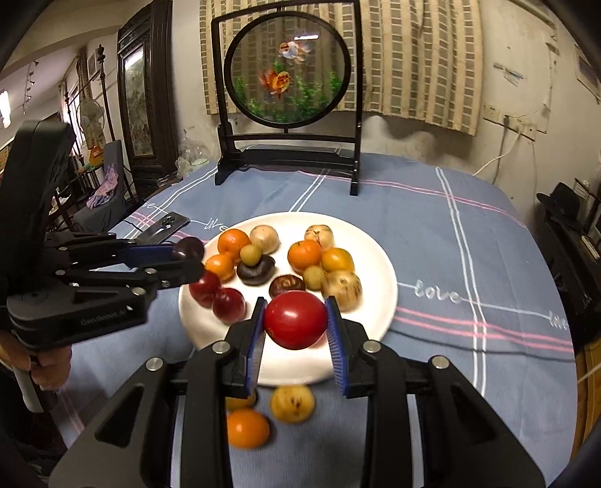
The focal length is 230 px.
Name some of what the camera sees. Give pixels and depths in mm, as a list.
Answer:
- yellowish spotted fruit [292,404]: 151 mm
- red tomato [295,320]: 100 mm
- plum [188,249]: 163 mm

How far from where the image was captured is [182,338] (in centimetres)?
22.9

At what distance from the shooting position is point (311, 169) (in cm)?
57.2

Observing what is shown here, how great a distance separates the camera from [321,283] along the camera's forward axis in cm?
25.5

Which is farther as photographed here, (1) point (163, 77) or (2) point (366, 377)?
(1) point (163, 77)

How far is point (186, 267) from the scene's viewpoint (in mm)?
152

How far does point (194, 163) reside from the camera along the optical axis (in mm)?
1314

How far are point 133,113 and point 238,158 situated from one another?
1460mm

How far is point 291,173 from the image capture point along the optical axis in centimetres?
55.3

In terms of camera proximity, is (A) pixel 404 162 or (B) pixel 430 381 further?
(A) pixel 404 162

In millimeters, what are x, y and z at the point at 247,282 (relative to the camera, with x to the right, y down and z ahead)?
(-62, 46, 279)

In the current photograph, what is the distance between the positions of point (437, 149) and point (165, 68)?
1.711 m

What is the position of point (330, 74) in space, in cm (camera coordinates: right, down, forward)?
(6.9, -36.0, 38.7)

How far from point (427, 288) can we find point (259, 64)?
0.552 metres

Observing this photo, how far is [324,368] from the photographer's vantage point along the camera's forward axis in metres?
0.182

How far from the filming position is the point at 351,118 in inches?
37.49

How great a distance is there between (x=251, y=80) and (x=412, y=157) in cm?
86.6

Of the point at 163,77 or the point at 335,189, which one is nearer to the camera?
the point at 335,189
